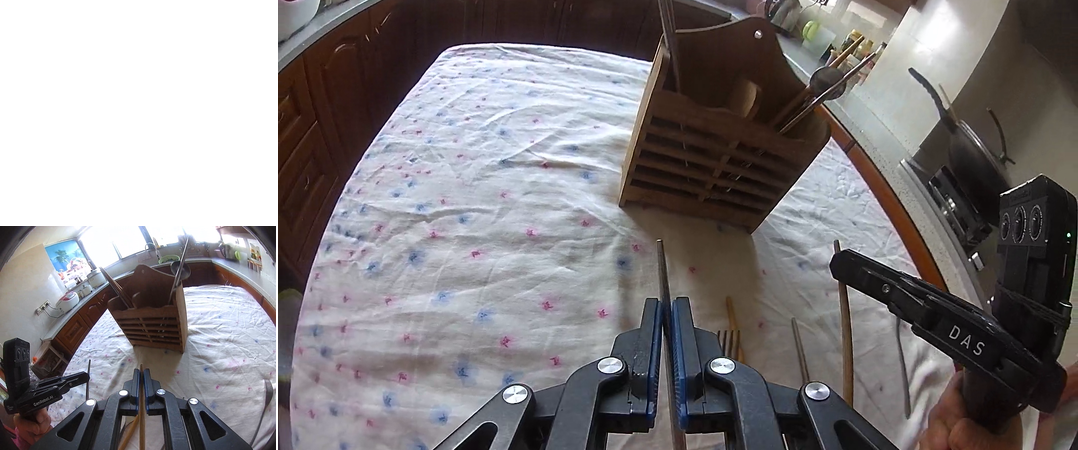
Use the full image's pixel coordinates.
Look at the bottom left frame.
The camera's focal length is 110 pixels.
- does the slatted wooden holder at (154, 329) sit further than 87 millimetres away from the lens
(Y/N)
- Y
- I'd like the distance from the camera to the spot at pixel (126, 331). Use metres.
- I'd estimate 0.253 metres.
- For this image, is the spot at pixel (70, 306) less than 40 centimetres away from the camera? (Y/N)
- N
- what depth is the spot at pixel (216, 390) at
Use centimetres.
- Depth: 13.9 centimetres.
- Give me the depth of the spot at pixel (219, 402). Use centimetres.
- About 12.3 centimetres from the camera.
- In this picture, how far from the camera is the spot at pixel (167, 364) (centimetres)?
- 21.9 centimetres from the camera.
